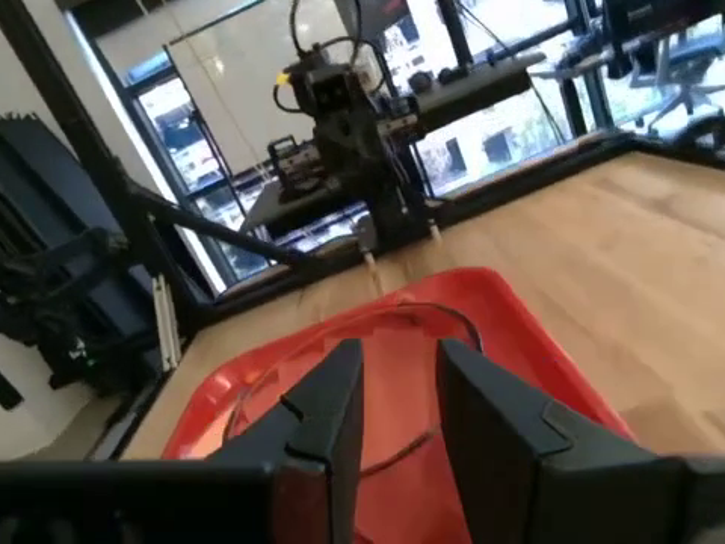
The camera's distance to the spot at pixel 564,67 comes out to 2.43 m.
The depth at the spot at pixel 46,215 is 2.51 m.
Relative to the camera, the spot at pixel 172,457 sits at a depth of 0.45 m.
